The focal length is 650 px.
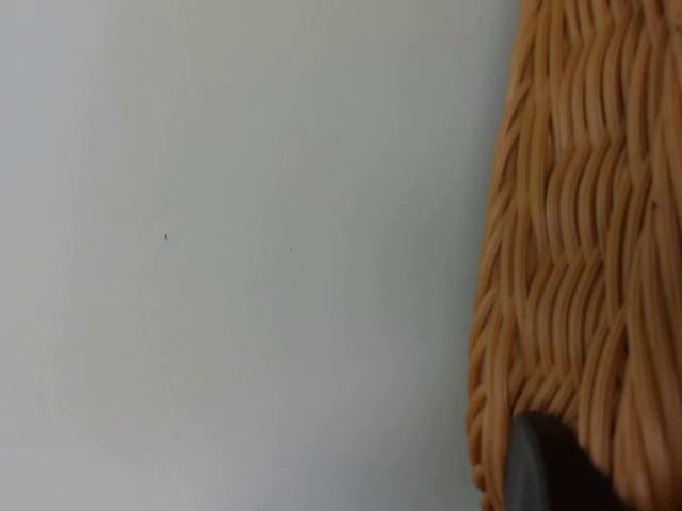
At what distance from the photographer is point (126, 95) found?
16.8 centimetres

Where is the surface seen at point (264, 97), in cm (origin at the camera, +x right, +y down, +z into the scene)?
(-2.3, -4.9, 18.9)

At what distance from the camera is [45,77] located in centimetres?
15.7

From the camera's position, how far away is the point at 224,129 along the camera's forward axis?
0.18 metres

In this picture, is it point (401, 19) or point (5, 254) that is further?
point (401, 19)

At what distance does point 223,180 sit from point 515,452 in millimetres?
109

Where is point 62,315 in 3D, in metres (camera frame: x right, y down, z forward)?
(-0.069, 0.012, 0.160)

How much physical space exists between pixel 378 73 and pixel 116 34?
0.08 metres

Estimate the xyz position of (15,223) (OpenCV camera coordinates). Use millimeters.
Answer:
(-77, -10, 154)

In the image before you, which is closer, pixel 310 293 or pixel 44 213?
pixel 44 213

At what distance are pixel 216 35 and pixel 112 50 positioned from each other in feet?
0.10

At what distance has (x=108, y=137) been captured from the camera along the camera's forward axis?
0.17 metres

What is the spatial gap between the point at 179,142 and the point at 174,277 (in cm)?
3.6

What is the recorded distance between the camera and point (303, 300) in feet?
0.65

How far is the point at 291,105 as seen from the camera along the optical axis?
19.3cm

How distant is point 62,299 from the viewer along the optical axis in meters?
0.16

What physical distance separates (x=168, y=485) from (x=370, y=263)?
8.7 centimetres

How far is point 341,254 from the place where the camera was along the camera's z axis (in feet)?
0.67

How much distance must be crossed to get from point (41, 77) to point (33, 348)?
2.54 inches

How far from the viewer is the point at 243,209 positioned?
0.610ft

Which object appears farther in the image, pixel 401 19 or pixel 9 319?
pixel 401 19
